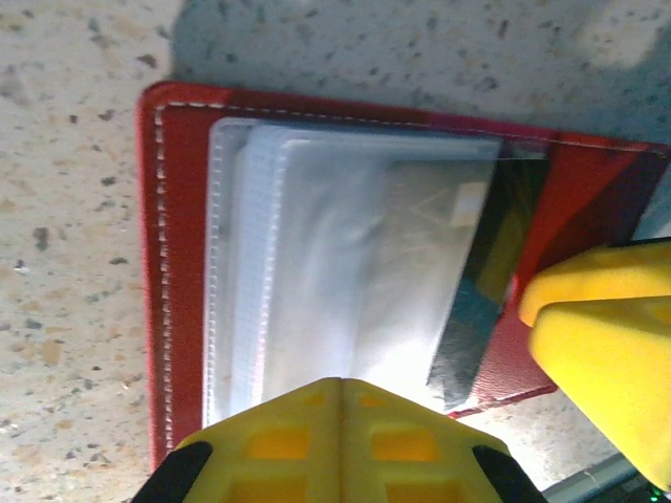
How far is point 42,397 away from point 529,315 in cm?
13.2

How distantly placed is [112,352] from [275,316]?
1.40 inches

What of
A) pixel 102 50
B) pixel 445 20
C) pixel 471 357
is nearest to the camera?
pixel 102 50

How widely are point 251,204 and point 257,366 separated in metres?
0.036

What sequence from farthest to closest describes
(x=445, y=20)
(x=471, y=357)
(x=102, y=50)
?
(x=471, y=357) > (x=445, y=20) > (x=102, y=50)

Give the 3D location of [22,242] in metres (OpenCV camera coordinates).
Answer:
(-0.054, -0.001, 0.069)

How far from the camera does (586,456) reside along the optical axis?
0.270m

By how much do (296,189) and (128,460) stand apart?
8.2 centimetres

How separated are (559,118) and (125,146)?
11.0 centimetres

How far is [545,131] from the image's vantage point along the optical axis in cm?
10.8

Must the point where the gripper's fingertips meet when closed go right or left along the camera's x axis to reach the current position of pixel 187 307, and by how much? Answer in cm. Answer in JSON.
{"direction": "left", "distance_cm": 3.2}

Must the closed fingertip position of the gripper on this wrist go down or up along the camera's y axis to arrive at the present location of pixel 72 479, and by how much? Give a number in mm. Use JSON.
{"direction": "down", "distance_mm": 20}

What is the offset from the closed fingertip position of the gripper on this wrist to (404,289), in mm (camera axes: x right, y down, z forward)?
(15, -25, 5)

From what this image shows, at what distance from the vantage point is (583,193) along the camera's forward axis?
124 mm

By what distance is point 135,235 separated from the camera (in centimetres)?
7.7

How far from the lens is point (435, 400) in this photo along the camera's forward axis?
5.25 inches

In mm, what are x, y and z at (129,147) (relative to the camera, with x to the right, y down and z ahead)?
(-36, -18, 70)

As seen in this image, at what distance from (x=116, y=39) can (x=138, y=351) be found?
0.061 meters

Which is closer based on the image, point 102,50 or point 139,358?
point 102,50

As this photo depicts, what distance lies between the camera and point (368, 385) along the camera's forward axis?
0.276ft

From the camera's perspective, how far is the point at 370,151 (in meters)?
0.077

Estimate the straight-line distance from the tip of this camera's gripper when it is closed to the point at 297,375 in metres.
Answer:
0.012

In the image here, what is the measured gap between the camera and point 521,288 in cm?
13.0

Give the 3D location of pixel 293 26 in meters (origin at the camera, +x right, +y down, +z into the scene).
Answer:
(-0.008, -0.040, 0.073)

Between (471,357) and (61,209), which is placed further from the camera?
(471,357)

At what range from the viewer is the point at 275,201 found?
0.073 m

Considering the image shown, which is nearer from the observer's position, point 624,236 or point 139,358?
point 139,358
